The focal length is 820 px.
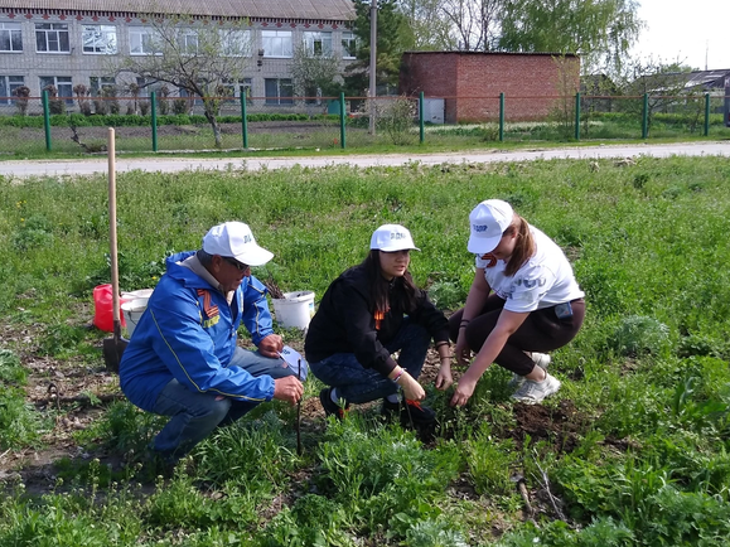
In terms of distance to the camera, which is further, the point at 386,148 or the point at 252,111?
the point at 252,111

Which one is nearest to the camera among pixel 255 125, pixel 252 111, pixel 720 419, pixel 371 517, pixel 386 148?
pixel 371 517

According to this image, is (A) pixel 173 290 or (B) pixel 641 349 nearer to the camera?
(A) pixel 173 290

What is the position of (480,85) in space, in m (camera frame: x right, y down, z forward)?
(5.56, -9.04, 39.01)

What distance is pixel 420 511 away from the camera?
3.75m

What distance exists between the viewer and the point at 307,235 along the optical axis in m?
9.28

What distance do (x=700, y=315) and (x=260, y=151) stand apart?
1790cm

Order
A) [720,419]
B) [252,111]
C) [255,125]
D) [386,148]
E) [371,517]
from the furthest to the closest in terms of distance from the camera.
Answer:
[252,111] > [255,125] > [386,148] > [720,419] > [371,517]

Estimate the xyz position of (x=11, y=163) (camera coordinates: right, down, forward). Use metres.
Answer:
(-8.31, -2.60, 19.50)

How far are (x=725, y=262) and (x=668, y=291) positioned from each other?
1.10 meters

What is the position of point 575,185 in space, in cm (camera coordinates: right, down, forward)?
(327, -136, 1267)

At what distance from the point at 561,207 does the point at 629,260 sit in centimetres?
296

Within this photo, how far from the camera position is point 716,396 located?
15.7 feet

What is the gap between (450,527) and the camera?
3654 millimetres

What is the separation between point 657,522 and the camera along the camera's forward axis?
3.60m

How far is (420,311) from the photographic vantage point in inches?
192

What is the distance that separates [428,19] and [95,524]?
5128 centimetres

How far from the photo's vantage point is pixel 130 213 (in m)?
10.3

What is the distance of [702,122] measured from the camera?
98.9 ft

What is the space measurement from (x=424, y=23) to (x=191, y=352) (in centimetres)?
4997

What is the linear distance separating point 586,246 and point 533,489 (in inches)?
183

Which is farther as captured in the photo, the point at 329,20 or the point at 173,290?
the point at 329,20

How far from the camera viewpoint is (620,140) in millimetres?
27074
